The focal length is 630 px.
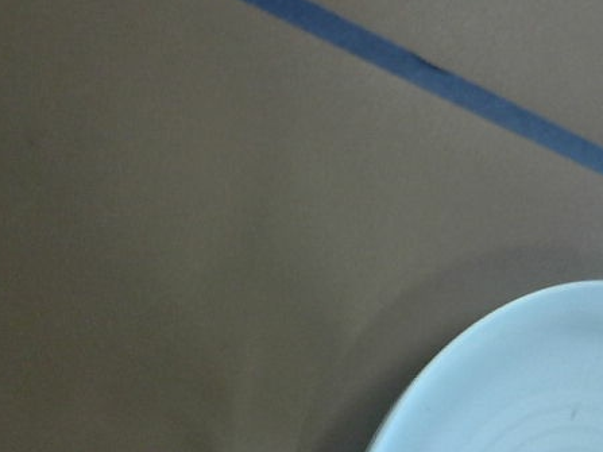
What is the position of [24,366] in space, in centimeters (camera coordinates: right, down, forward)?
(-7.1, 3.6, 16.3)

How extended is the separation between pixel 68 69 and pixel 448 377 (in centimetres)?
13.7

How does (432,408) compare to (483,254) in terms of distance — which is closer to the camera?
(432,408)

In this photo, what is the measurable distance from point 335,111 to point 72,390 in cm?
10.9

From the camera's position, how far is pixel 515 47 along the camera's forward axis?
0.713 feet

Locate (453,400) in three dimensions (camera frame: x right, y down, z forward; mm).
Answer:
(46, 53, 187)

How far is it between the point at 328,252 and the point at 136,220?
56 mm

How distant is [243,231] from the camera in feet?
0.599

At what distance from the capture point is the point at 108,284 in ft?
0.560

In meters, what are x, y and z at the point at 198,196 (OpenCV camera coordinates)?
(-0.029, -0.008, 0.180)

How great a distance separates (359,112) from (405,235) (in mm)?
41

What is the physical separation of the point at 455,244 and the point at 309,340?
5.8 centimetres

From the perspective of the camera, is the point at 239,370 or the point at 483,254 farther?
the point at 483,254

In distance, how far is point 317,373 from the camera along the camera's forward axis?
0.184 metres

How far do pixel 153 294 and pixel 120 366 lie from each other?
0.068 ft

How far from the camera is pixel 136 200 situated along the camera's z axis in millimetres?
175

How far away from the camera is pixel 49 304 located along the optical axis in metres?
0.166

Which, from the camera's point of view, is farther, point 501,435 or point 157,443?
point 501,435

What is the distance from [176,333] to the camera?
0.174m

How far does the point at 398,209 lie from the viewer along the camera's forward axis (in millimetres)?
198

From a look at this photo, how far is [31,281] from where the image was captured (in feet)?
0.543
